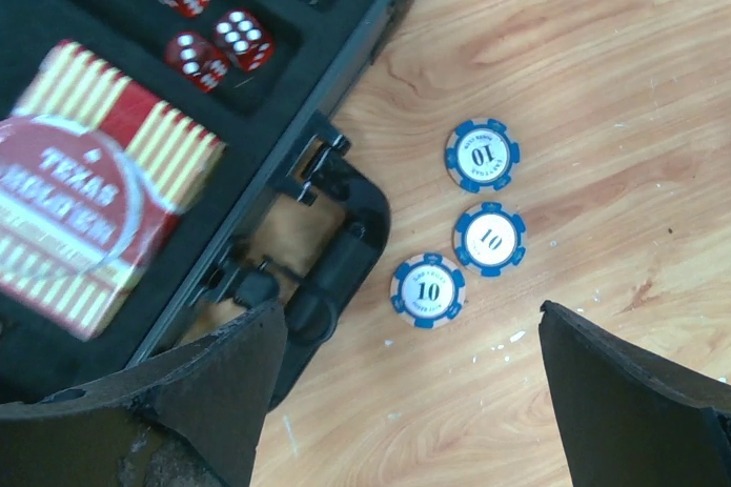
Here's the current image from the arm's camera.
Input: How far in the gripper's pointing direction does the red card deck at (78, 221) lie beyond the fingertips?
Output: 3.1 cm
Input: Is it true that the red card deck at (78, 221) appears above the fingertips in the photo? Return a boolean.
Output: true
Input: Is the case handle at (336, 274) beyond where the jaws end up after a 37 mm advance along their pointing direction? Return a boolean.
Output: true
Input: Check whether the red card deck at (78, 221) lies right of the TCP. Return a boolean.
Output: false
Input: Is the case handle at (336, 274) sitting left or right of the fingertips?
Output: left
